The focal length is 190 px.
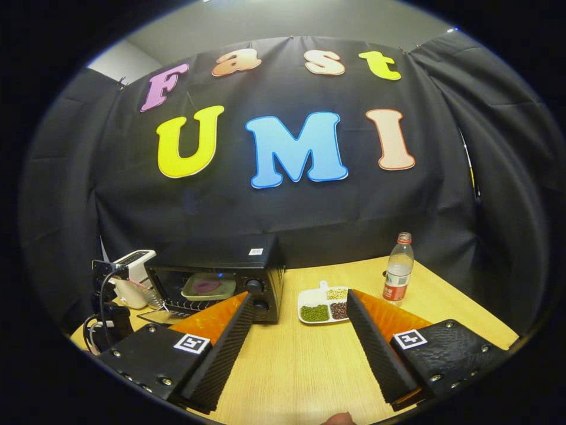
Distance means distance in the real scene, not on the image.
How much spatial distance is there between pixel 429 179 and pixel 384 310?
69.3 centimetres

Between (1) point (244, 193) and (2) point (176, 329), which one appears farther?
(1) point (244, 193)

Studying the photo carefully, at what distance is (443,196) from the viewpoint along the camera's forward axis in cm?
53.6

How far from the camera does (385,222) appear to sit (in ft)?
1.947

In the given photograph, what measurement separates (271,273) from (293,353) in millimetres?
201

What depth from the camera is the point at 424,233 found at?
58.2 cm

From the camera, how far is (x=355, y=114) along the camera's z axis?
0.533 meters

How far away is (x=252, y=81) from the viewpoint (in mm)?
536

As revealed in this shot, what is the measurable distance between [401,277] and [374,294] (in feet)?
0.529

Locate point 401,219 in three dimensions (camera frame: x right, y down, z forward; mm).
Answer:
(428, 26, 586)

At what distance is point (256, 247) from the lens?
17.51 inches

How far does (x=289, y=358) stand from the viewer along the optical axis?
0.847ft

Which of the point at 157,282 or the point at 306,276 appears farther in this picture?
the point at 306,276

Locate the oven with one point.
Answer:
(223, 280)

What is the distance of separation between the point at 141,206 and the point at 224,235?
16.77 inches

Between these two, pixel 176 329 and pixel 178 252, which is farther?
pixel 178 252

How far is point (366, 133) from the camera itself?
541mm

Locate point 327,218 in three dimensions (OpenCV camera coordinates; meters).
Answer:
(0.146, 0.021, 0.606)
